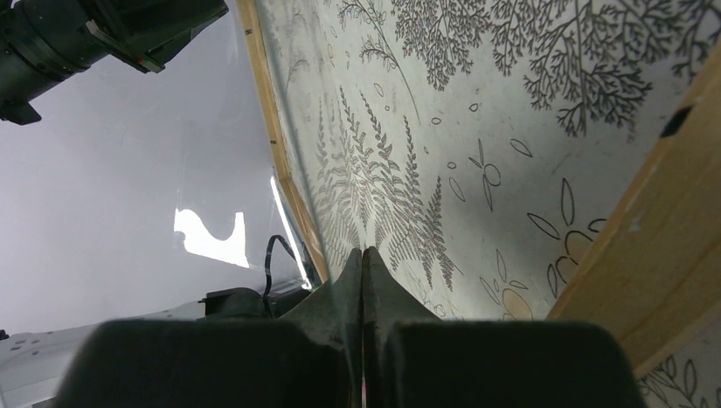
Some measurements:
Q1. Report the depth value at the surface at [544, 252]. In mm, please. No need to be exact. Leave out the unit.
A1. 95

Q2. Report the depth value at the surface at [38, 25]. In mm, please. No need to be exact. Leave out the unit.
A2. 289

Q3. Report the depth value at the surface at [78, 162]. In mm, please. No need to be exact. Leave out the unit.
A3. 559

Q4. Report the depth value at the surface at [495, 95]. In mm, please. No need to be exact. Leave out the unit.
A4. 95

